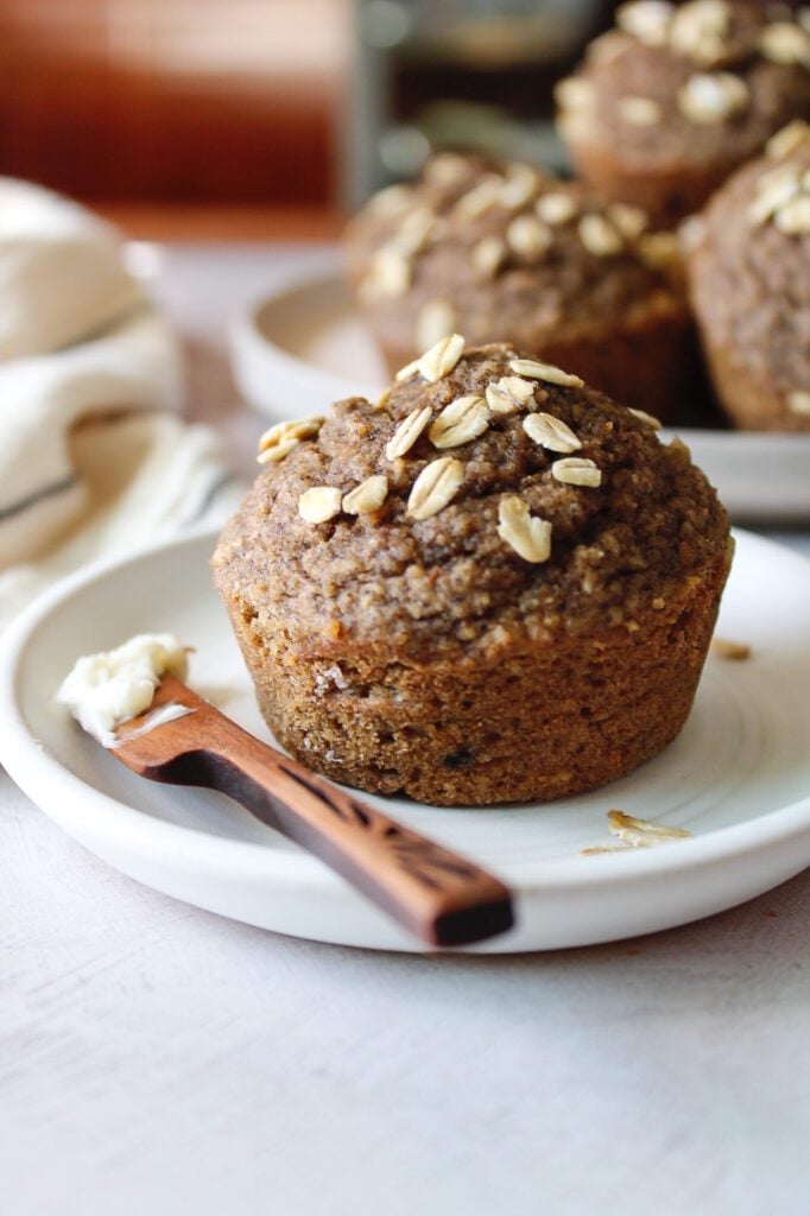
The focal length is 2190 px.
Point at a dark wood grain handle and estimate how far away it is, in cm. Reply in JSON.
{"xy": [353, 840], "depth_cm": 27.3}
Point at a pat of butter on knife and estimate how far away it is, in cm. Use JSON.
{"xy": [121, 684], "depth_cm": 33.2}
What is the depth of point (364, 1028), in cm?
28.6
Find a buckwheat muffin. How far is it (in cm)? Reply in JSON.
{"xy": [475, 583], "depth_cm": 30.5}
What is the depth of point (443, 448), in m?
0.317
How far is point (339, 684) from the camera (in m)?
0.316
